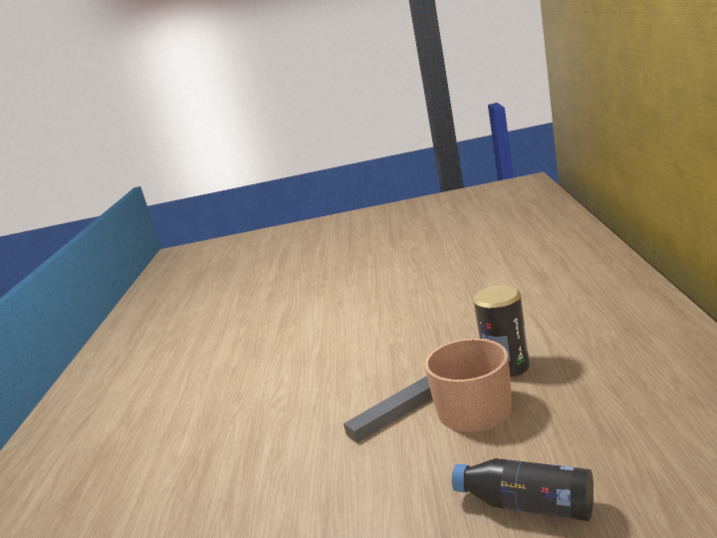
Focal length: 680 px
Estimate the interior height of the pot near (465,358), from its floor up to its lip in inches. 2.9
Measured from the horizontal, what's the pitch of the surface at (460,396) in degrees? 88
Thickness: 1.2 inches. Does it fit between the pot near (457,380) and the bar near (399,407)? nope
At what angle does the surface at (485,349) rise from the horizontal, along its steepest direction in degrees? 89
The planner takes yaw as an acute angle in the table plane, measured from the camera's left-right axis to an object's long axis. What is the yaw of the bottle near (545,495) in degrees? 25
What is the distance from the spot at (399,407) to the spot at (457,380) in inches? 4.7
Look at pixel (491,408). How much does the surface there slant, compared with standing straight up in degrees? 4
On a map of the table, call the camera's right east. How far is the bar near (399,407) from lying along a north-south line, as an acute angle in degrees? 60
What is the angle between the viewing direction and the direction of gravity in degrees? 69
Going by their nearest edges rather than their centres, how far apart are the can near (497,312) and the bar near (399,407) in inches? 1.4
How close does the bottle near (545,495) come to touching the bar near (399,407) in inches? 6.6
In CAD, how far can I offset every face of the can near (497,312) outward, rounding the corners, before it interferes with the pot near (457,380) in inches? 0.8
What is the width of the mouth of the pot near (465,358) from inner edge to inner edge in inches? 3.9
